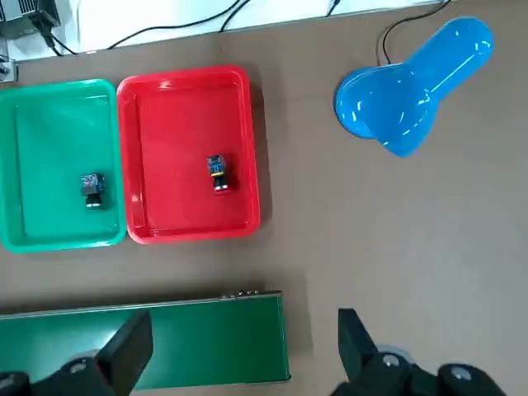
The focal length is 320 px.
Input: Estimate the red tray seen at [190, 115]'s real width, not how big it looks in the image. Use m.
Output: It's about 0.260 m across.
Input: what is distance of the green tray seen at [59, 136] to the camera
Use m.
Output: I'd say 0.663 m.
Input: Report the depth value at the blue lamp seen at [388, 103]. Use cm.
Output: Maybe 32.8 cm.
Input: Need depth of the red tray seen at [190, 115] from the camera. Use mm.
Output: Roughly 648 mm.
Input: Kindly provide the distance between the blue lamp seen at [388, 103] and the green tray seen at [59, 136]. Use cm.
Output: About 65.0 cm.
